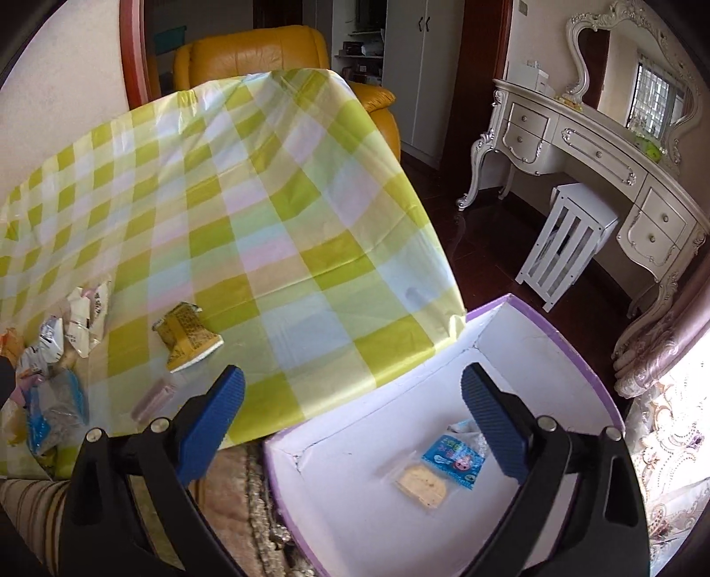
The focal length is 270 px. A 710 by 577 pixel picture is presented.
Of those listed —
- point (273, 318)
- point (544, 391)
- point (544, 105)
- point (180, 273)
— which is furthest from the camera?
point (544, 105)

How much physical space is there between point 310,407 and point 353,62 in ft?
10.030

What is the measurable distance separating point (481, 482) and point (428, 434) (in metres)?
0.095

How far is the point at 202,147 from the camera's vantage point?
0.391 metres

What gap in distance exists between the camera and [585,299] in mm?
1058

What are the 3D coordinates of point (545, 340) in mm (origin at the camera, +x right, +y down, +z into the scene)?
(224, 56, 260)

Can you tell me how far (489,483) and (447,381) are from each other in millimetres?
149

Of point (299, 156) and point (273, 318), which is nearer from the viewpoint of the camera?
point (273, 318)

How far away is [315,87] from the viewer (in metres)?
0.281

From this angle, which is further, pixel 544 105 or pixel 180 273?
pixel 544 105

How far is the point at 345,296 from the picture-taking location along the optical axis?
237 millimetres

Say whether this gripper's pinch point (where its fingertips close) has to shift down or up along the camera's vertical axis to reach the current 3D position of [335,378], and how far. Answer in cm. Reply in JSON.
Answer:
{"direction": "down", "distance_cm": 2.5}

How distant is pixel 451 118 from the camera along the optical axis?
1290mm

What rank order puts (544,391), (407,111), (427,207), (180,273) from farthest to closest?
(407,111) → (427,207) → (544,391) → (180,273)

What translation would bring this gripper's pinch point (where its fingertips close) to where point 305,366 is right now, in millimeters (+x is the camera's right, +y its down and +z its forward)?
(-37, 18, 65)

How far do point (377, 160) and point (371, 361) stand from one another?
0.615 feet

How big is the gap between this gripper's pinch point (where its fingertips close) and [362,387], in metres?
0.069

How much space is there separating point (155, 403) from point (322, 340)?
147 millimetres

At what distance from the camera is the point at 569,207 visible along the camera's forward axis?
724 mm

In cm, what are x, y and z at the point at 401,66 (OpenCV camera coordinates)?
(36.0, -171.3, 152.5)

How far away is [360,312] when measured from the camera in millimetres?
227

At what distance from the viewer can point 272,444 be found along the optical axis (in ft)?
0.584

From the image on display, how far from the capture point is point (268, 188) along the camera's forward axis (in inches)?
13.00

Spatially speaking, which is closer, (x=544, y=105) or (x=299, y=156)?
(x=299, y=156)

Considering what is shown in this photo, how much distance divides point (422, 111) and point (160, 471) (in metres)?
2.128

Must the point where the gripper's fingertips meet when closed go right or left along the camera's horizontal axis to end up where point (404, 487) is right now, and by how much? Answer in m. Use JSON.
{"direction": "right", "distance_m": 0.051}

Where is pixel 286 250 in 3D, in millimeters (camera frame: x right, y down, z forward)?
(-68, -42, 271)
